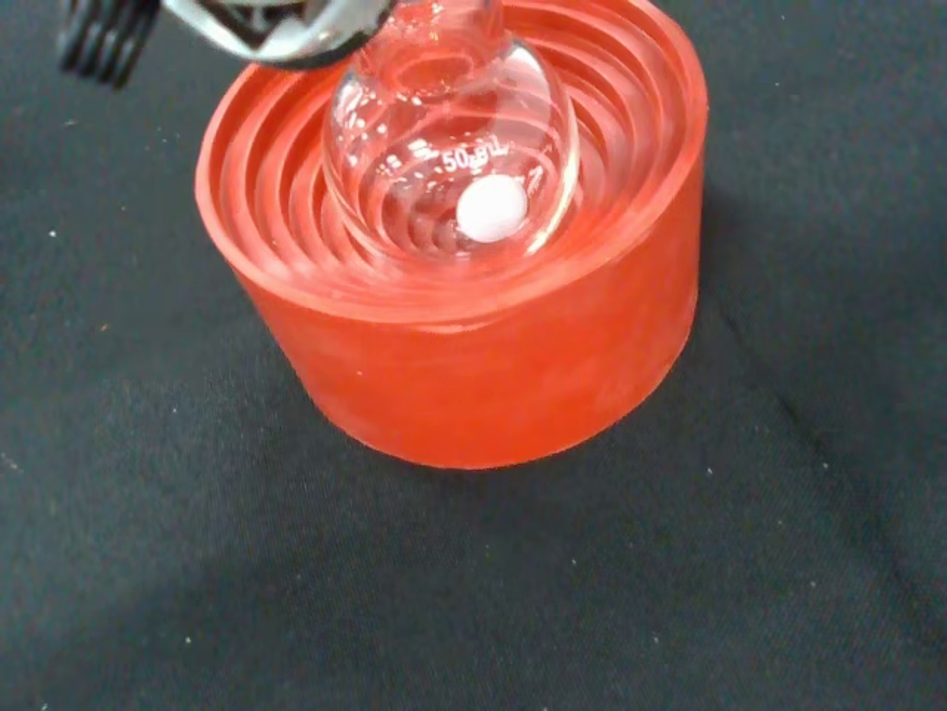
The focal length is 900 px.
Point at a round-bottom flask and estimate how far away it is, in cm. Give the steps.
Position in the image: (452, 134)
Endpoints: (324, 128), (576, 128)
Size in the image = 576 - 324 = 252 px
True size ≈ 4.6 cm
Distance from the camera = focal length × true size / size in the image = 900 × 4.6 / 252 = 16.4 cm
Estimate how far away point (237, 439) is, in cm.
19.6
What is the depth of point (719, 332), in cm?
19.1
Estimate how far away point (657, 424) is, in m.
0.180
